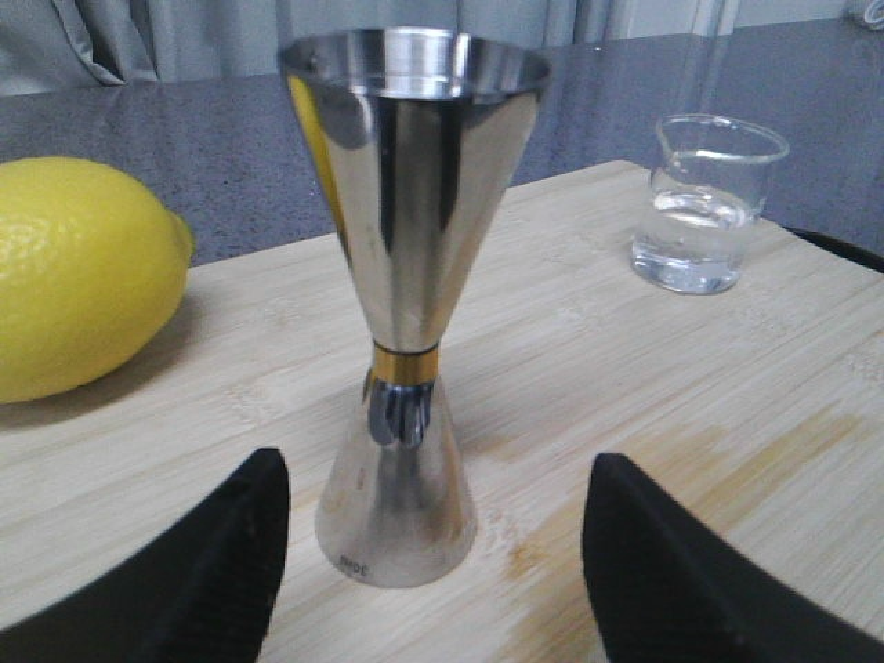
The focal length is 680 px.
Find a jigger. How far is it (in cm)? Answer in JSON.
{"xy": [408, 318], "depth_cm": 13.2}
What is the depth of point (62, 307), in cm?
17.8
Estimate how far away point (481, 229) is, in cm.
12.5
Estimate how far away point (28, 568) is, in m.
0.157
